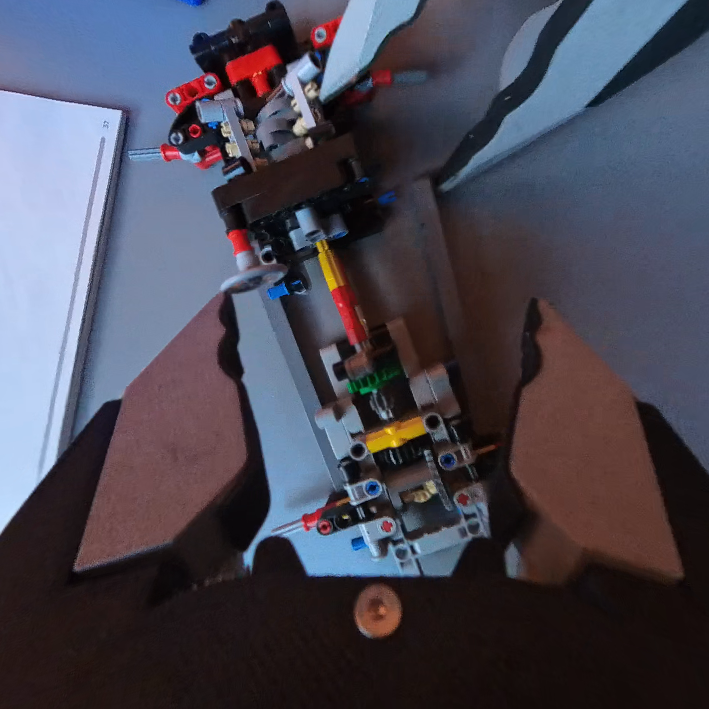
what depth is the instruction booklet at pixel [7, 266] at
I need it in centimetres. The distance between the lens and the instruction booklet at pixel [7, 266] is 19.9 centimetres.
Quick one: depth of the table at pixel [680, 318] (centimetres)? The depth at the table at pixel [680, 318] is 17.0 centimetres.
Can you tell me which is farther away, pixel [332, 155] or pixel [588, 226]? Of pixel [332, 155] and pixel [588, 226], the more remote from the camera is pixel [588, 226].
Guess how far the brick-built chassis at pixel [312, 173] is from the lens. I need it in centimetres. The brick-built chassis at pixel [312, 173] sits 13.9 centimetres from the camera.
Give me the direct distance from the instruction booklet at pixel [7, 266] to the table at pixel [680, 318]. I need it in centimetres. A straight line from the instruction booklet at pixel [7, 266] to the table at pixel [680, 318] would be 31.2 centimetres long.
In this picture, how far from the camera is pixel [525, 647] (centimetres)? In camera coordinates, pixel [525, 647] has a depth of 4.8 centimetres.
